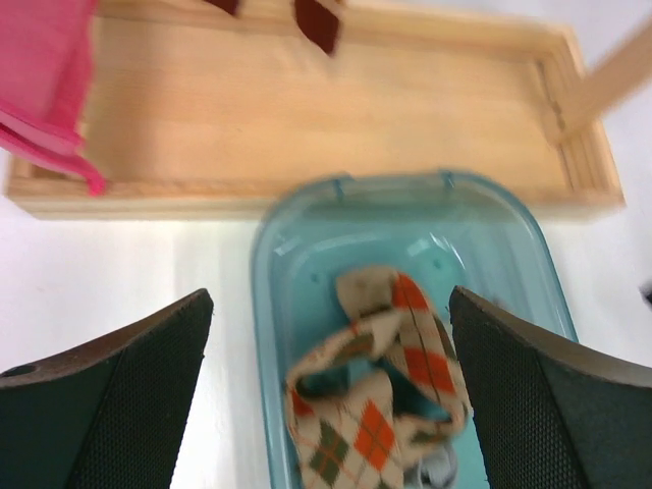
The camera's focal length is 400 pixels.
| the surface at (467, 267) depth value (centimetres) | 41 |
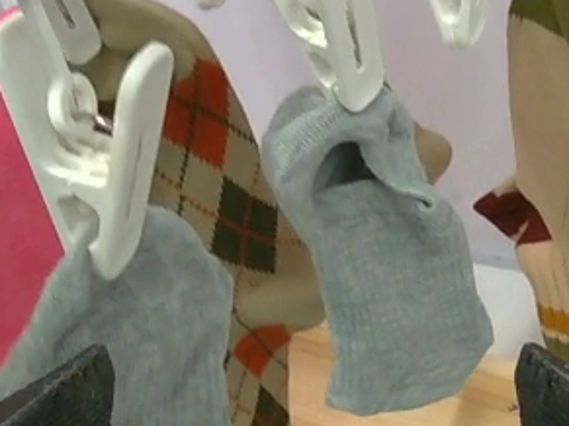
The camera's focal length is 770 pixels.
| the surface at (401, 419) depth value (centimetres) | 59 |
